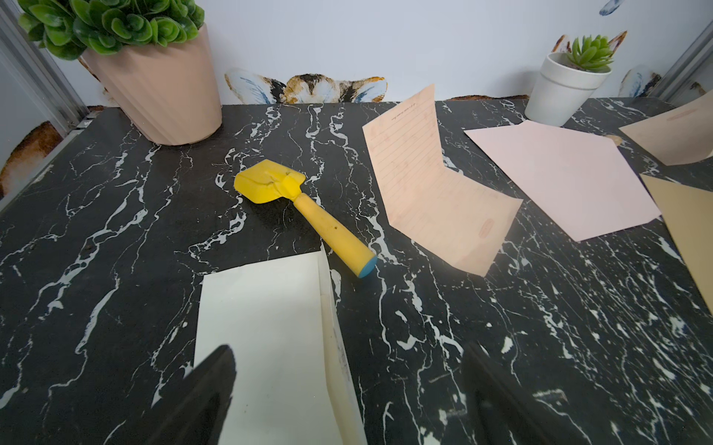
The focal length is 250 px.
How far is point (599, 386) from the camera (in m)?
0.186
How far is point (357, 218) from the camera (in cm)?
28.0
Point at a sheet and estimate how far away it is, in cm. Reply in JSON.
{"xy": [454, 215], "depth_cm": 28.9}
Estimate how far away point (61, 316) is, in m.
0.200
